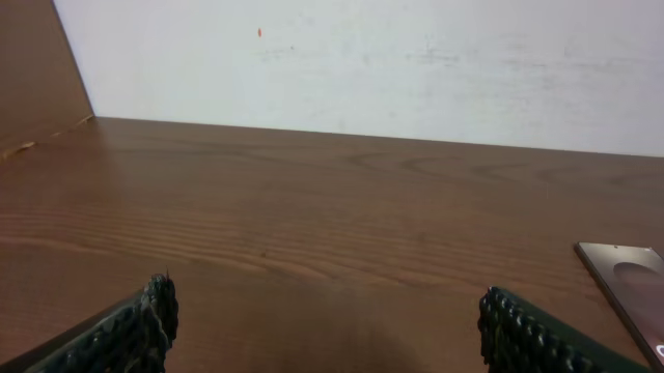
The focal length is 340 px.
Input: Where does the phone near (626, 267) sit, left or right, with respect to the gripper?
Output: Easy: right.
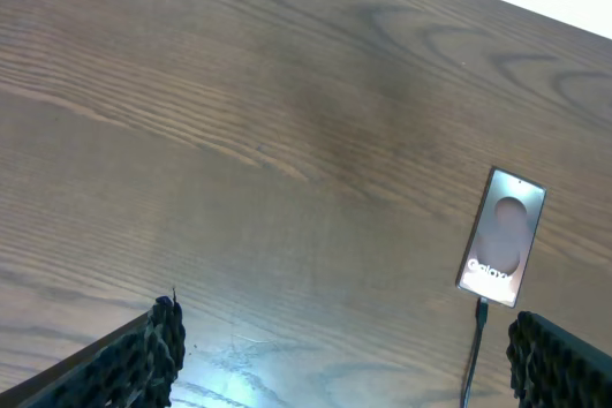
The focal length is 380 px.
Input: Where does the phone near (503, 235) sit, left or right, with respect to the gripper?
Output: Easy: right.
